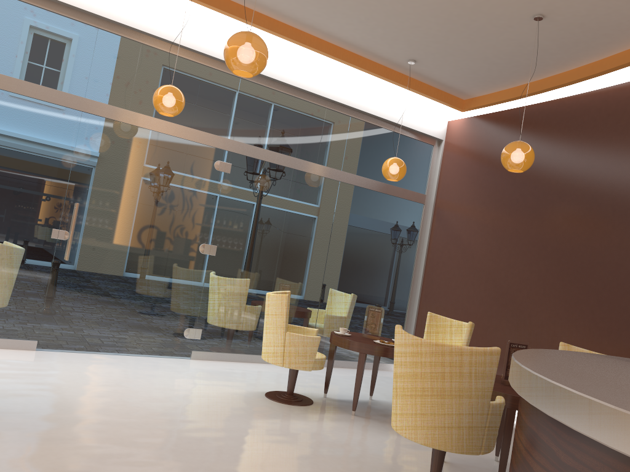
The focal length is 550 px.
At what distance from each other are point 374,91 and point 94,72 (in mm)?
3601

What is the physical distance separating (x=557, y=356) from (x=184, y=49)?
5278 mm

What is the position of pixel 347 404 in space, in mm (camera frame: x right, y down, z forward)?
(332, 1698, 5505)

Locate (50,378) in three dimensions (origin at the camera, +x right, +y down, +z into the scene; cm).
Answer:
(-225, 121, 465)

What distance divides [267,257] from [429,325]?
2139 mm

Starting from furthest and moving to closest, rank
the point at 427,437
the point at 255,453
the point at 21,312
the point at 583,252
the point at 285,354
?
1. the point at 583,252
2. the point at 21,312
3. the point at 285,354
4. the point at 255,453
5. the point at 427,437

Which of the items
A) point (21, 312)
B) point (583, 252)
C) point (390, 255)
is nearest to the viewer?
point (21, 312)

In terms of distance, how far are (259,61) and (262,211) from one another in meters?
3.33

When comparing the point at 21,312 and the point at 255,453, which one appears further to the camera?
the point at 21,312

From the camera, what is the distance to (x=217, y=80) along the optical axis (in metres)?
6.41

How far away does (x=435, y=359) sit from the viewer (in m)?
3.30

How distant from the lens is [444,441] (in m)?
3.27

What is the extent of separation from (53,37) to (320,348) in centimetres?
478

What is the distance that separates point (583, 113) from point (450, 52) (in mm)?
1669

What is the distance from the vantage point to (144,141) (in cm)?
601

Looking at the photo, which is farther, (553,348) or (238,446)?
(553,348)

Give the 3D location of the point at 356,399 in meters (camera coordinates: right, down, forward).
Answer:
(0.39, 1.53, 5.10)

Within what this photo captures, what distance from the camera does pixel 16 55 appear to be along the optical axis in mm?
5345

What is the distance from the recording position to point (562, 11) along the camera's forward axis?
16.5ft

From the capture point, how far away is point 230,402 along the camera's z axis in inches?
191

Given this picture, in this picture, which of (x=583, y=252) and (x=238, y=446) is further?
(x=583, y=252)

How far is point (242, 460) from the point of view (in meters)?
3.53

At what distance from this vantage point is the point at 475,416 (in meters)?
3.27
